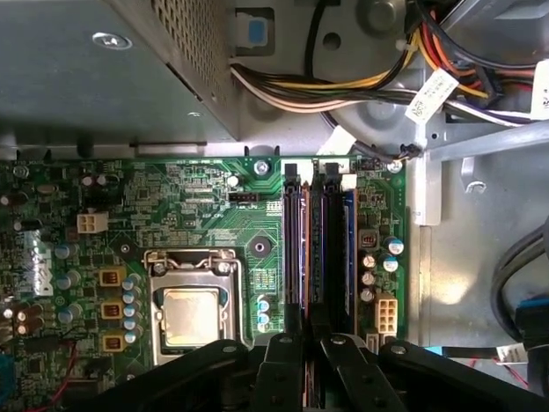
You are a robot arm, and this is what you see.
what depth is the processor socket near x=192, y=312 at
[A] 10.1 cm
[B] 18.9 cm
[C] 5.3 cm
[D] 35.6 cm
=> B
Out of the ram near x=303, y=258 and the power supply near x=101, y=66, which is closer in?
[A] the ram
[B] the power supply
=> B
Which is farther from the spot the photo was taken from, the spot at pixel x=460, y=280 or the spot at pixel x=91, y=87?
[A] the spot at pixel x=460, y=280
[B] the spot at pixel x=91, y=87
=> A
